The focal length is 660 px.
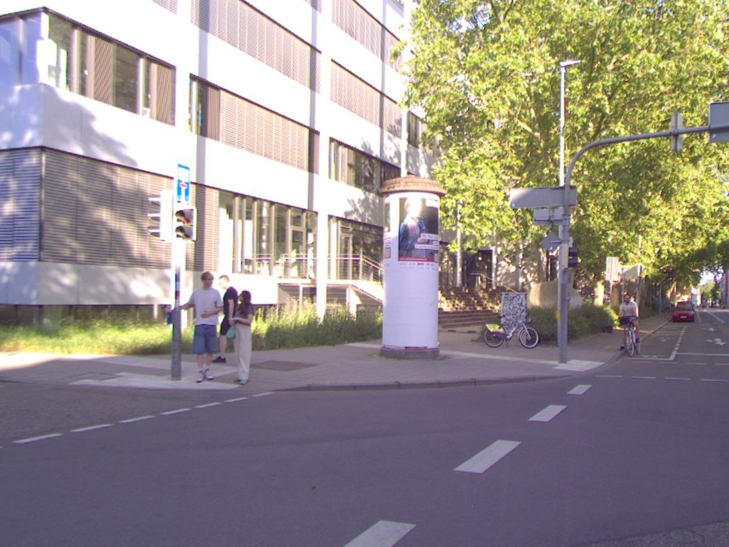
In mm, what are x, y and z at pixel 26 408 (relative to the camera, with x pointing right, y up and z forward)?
(-4162, -1622, 8680)

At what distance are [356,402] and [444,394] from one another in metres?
1.62

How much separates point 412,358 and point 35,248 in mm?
11389

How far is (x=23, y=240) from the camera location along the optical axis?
19.9 metres

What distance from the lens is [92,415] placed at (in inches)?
326

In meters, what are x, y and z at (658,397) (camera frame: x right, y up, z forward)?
(4.55, -1.85, 9.85)

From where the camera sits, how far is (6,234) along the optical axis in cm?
2017

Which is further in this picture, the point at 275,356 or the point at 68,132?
the point at 68,132

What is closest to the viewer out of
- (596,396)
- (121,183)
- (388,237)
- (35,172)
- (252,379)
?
(596,396)

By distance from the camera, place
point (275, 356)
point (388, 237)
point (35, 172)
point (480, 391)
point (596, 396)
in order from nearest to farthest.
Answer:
point (596, 396), point (480, 391), point (275, 356), point (388, 237), point (35, 172)

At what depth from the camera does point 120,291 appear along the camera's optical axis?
2185 cm

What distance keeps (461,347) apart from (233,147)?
1327 cm

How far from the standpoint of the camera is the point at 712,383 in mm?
11528

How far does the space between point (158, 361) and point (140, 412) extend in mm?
5435

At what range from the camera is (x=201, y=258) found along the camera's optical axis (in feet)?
83.2

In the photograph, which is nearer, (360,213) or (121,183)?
(121,183)

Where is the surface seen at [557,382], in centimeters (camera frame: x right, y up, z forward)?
(359, -194, 1197)

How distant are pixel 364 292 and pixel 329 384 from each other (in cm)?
1697

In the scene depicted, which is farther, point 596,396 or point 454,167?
point 454,167

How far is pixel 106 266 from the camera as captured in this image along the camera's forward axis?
21374 millimetres

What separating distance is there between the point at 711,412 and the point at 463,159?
46.8 ft

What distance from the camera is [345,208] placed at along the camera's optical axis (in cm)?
3466

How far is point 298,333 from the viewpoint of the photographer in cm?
1764
